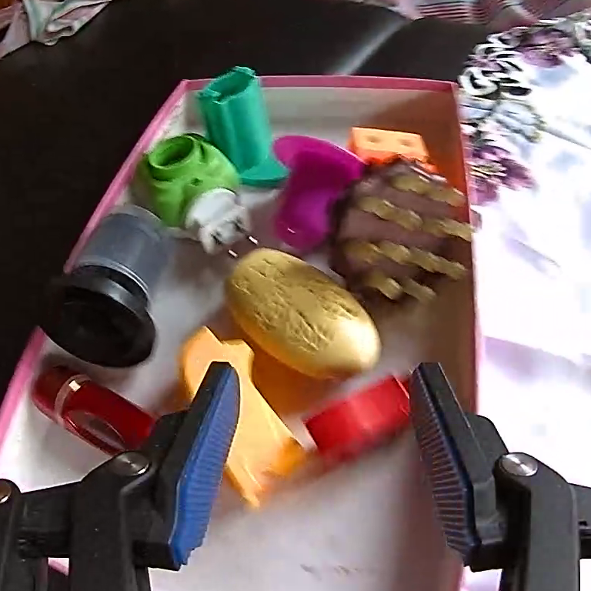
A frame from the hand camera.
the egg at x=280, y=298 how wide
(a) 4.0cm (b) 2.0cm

a

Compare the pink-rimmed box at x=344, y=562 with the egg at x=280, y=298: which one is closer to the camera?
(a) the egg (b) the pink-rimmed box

b

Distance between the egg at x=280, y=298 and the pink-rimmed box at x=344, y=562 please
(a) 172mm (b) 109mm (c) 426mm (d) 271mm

b

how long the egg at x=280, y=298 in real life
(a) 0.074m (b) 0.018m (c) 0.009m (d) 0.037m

a

